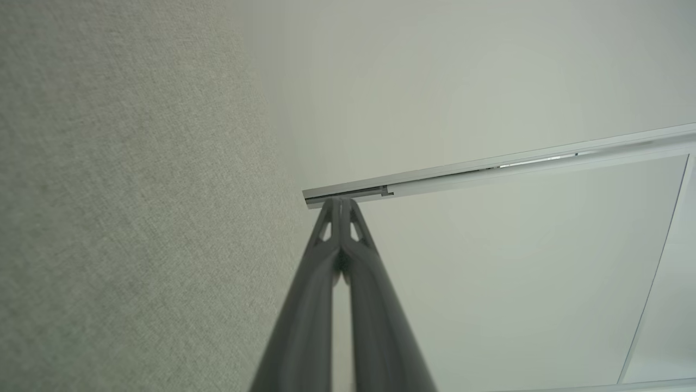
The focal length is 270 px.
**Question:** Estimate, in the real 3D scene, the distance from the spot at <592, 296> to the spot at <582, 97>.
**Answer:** Roughly 69.7 cm

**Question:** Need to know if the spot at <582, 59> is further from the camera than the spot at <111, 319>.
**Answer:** Yes

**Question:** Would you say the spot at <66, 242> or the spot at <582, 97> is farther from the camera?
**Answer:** The spot at <582, 97>

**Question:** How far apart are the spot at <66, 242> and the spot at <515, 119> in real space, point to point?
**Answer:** Roughly 79.1 cm

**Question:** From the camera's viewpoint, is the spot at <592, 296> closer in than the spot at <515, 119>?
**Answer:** No

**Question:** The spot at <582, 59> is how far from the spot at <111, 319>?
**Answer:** Roughly 87.2 cm

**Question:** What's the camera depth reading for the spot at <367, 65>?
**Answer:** Roughly 62.5 cm

